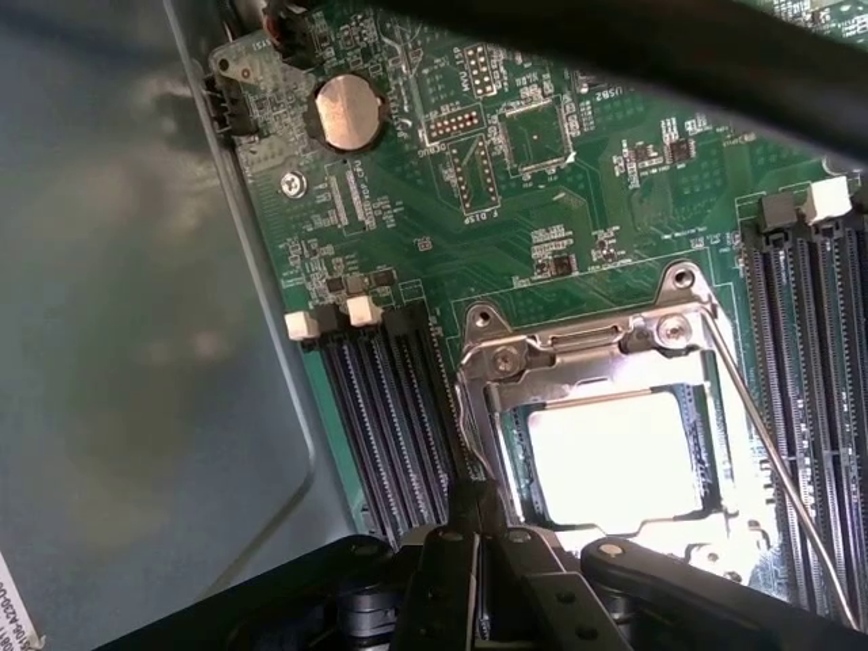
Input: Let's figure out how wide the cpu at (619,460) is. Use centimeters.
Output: 4.2 centimeters
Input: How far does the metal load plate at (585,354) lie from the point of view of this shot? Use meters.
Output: 0.149 meters
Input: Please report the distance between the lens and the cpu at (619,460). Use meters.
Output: 0.153 meters
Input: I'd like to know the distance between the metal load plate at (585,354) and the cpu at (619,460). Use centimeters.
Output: 3.3 centimeters
